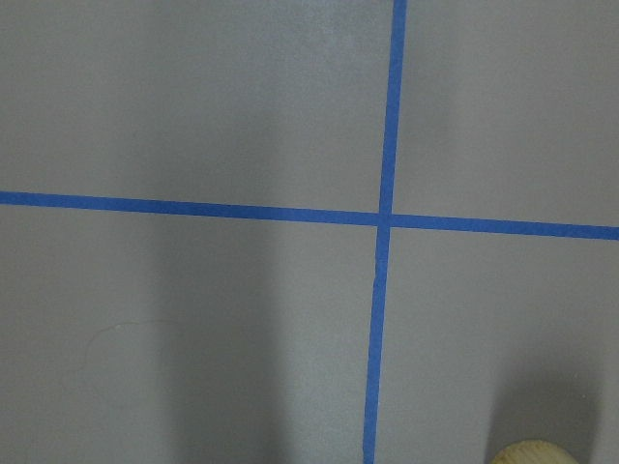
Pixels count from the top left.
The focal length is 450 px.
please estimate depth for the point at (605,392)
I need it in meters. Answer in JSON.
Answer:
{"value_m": 0.344}
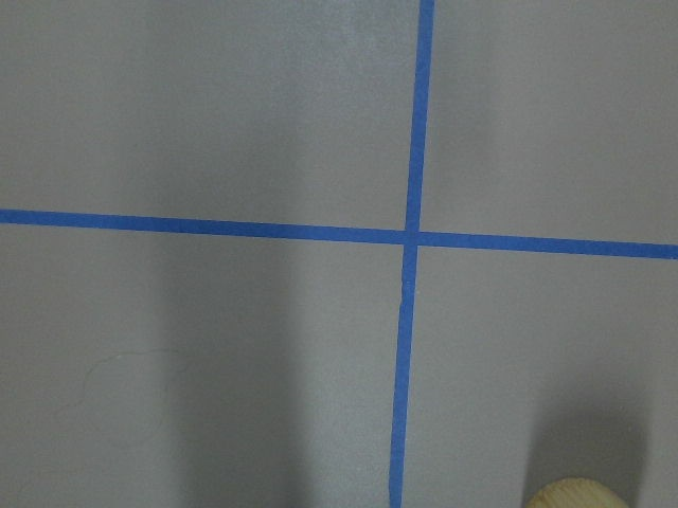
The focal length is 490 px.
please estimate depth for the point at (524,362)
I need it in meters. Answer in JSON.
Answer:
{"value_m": 0.345}
